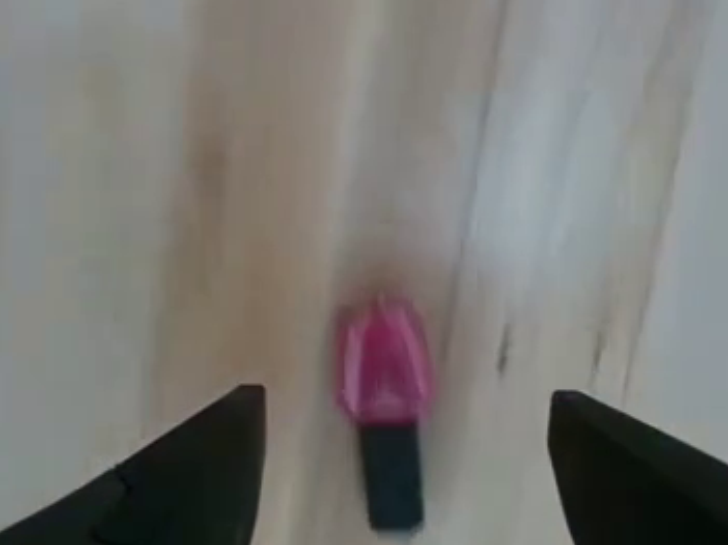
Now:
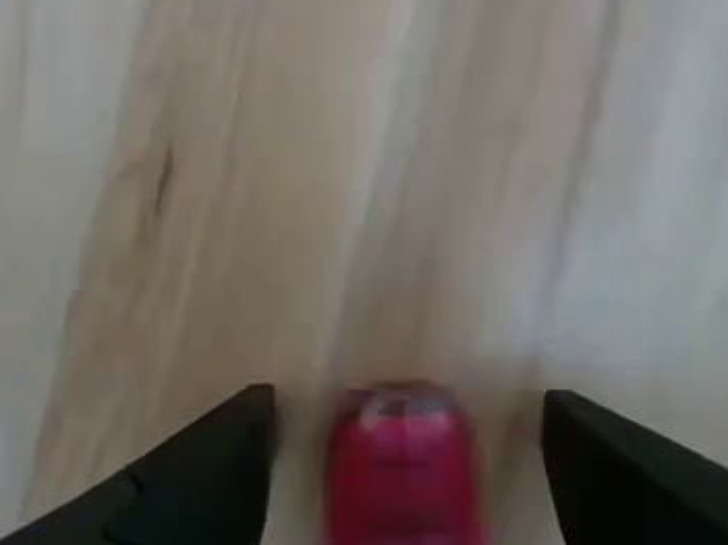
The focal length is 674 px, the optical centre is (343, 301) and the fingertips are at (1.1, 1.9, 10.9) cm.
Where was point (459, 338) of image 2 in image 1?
[412, 249]
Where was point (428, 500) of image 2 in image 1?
[399, 364]
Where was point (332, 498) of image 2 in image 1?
[343, 368]
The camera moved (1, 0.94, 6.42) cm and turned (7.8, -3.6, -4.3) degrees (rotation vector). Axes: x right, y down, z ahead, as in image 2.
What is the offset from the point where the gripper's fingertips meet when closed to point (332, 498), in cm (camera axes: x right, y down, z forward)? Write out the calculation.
Match in image 1: (343, 368)
Lens distortion: small
With the camera's turn undone = (343, 368) rotated by (-7.8, 3.6, 4.3) degrees = (377, 464)
Shift in x = 377 - 332 = 45 px
Pixels from centre = 377 - 343 = 34 px
Depth = (focal length * move right - pixels from centre * move ahead) / shift = (674 * 1 - 34 * 6.42) / 45 = (674 - 218.28) / 45 = 455.72 / 45 = 10.1 cm
Right of the camera = (x - centre x) * depth / focal length = (332 - 343) * 10.1 / 674 = -0.2 cm
Down from the camera = (y - centre y) * depth / focal length = (498 - 301) * 10.1 / 674 = 3.0 cm
Offset = (right, down, depth) - fingertips = (-0.2, 3.0, 10.1) - (1.1, 1.9, 10.9) = (-1.3, 1.1, -0.8) cm
Between the fingers? yes
